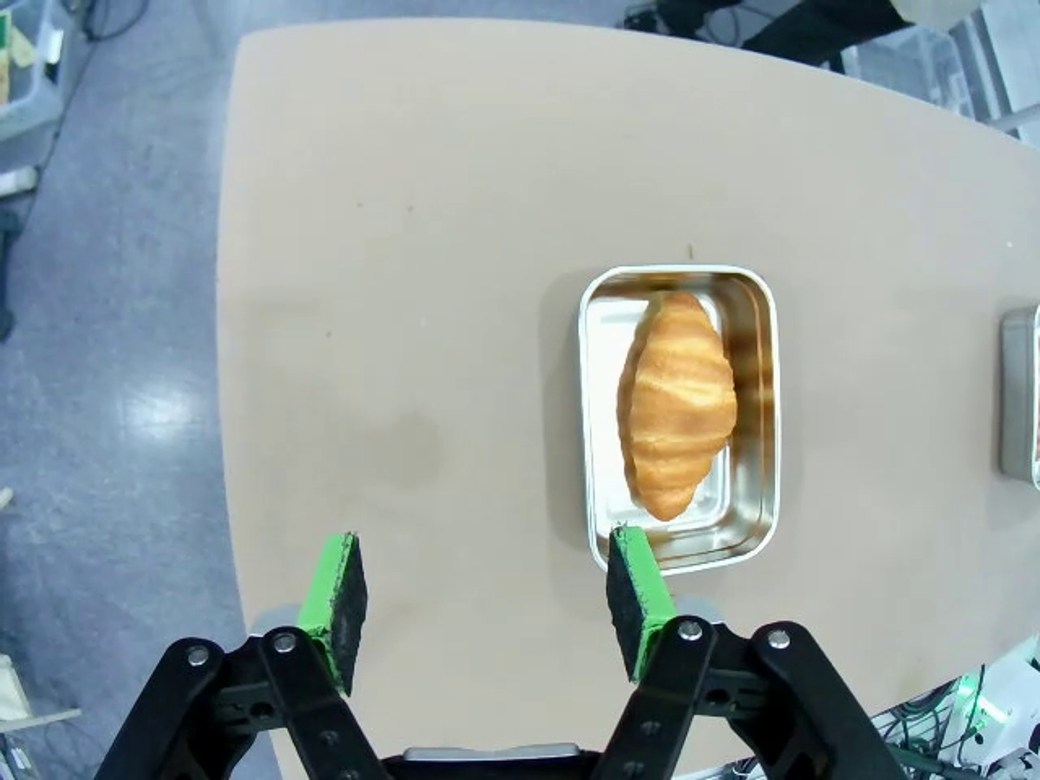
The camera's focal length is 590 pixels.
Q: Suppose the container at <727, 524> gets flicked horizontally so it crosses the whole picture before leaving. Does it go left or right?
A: left
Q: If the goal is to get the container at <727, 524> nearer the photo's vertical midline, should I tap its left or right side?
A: right
